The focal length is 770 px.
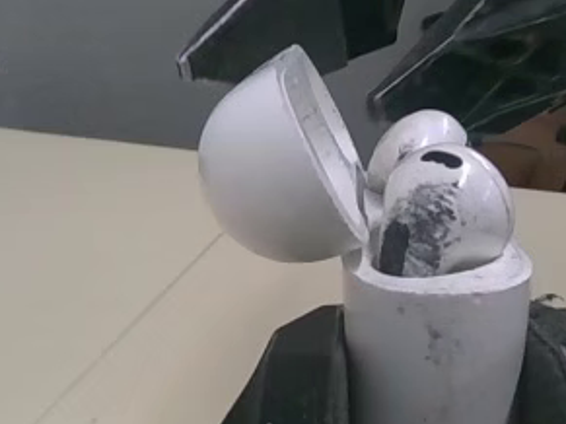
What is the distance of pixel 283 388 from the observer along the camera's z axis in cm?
7.3

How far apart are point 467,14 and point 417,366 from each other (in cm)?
8.5

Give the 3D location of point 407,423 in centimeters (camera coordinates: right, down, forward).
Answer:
(1.3, 2.2, 7.8)

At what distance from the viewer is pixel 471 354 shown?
74mm

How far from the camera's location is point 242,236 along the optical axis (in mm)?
88

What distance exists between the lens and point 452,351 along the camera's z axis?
0.241ft

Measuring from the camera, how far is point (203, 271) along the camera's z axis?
426 mm

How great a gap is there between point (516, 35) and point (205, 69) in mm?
63

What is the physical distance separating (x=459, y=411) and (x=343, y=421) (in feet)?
0.045

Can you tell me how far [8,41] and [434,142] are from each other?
805 millimetres

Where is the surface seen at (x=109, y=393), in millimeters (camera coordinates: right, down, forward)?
(-71, 75, 320)

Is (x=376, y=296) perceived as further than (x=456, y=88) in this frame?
No

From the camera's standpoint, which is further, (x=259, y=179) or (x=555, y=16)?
(x=555, y=16)

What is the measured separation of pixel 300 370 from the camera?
7.6cm

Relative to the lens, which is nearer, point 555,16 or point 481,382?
point 481,382

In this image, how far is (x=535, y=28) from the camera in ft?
0.461

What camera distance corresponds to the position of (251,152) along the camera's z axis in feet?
0.272

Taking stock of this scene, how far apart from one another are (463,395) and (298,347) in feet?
0.059

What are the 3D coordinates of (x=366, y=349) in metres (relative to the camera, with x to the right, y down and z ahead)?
(0.009, 0.014, 0.079)

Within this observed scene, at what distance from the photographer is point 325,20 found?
183 millimetres
